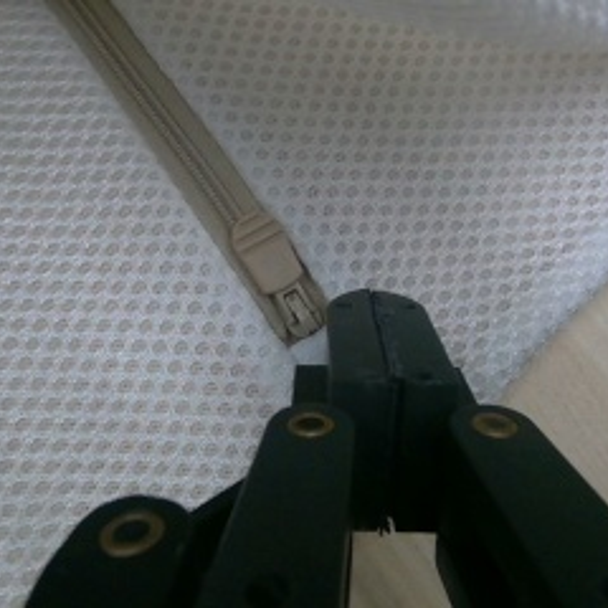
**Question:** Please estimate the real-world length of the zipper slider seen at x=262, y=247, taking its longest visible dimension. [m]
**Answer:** approximately 0.025 m

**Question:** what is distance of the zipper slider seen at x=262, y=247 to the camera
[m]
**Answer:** approximately 0.102 m

